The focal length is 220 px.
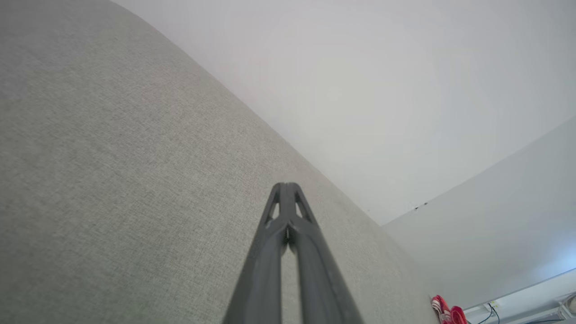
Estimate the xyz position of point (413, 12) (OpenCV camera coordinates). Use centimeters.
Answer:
(30.5, -33.9, 52.6)

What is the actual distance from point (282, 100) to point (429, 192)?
63.1 cm

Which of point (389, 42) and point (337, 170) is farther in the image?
point (337, 170)

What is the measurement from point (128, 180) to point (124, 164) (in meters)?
0.02

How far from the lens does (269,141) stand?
417 mm

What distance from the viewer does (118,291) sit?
144 millimetres

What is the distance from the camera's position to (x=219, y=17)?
1.779 ft

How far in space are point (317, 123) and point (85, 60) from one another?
21.34 inches

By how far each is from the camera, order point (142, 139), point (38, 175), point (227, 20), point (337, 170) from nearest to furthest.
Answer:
point (38, 175), point (142, 139), point (227, 20), point (337, 170)

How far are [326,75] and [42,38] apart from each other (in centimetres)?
53.9

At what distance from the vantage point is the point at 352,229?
42.4 cm

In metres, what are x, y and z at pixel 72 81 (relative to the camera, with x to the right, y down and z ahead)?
(-0.212, -0.071, 0.211)

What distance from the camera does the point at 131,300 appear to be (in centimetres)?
14.7

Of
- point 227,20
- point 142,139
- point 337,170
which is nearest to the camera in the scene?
point 142,139

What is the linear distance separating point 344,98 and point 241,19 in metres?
0.34

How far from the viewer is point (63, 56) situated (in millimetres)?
222

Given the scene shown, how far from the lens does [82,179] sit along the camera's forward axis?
0.17 meters

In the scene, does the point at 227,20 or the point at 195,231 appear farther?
the point at 227,20

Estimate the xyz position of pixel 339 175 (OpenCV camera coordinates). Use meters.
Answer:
(0.182, 0.078, 0.780)

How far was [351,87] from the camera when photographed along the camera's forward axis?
62.0 centimetres

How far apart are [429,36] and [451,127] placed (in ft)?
0.94

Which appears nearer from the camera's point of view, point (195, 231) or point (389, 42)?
point (195, 231)

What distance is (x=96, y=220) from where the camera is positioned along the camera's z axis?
0.517 ft
